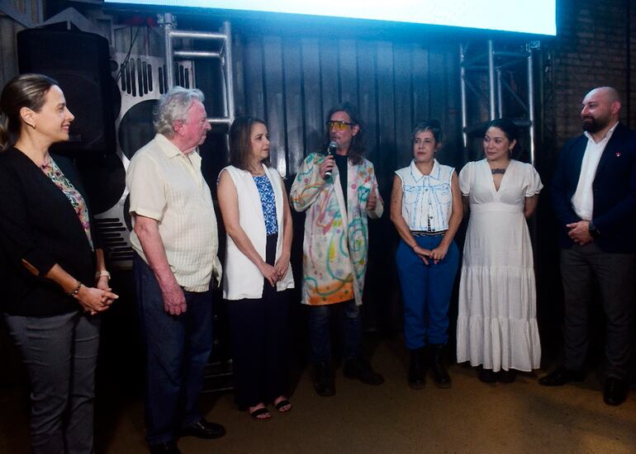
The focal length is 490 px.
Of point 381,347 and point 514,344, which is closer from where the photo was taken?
point 514,344

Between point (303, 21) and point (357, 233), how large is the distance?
1444 millimetres

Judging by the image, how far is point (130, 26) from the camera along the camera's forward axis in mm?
3117

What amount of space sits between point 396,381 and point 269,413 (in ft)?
2.65

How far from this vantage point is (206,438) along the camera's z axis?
227 centimetres

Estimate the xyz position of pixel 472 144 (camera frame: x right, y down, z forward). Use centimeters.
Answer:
(126, -68, 396)

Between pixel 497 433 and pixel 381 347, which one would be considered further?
pixel 381 347

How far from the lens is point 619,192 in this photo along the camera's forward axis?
256cm

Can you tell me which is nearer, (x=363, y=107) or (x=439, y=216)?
(x=439, y=216)

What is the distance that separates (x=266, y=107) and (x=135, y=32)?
975 mm

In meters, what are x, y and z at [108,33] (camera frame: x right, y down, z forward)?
(-1.34, -1.24, 3.11)

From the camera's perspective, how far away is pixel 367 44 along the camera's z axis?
3.70 meters

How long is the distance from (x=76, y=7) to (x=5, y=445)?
252 cm

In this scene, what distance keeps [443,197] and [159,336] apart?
1667 mm

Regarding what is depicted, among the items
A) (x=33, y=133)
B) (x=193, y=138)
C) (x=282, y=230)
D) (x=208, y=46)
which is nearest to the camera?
(x=33, y=133)

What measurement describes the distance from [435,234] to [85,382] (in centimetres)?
186

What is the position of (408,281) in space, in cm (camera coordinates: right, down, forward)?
(51, 31, 275)

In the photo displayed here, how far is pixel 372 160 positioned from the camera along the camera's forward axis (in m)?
3.77

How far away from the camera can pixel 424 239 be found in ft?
8.95

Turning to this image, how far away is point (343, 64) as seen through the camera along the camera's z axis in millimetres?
3668

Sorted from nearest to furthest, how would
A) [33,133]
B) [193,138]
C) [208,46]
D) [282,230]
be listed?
1. [33,133]
2. [193,138]
3. [282,230]
4. [208,46]

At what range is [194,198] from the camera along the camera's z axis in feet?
6.59

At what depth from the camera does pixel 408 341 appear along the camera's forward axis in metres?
2.79
